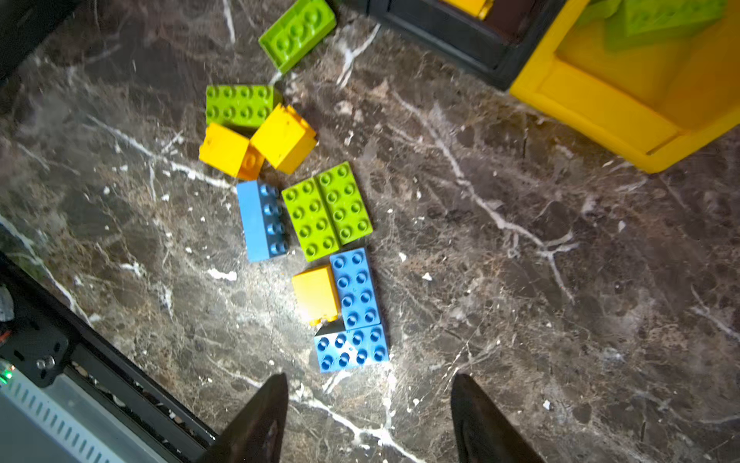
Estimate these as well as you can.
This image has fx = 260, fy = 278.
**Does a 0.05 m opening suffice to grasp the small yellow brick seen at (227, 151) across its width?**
yes

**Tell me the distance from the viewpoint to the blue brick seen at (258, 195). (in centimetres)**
Roughly 22.0 cm.

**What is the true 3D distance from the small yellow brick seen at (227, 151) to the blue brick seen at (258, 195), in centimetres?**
4.4 cm or so.

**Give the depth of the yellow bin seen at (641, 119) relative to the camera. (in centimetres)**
I'd estimate 17.2 cm.

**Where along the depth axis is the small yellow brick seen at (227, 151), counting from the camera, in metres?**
About 0.220 m from the camera.

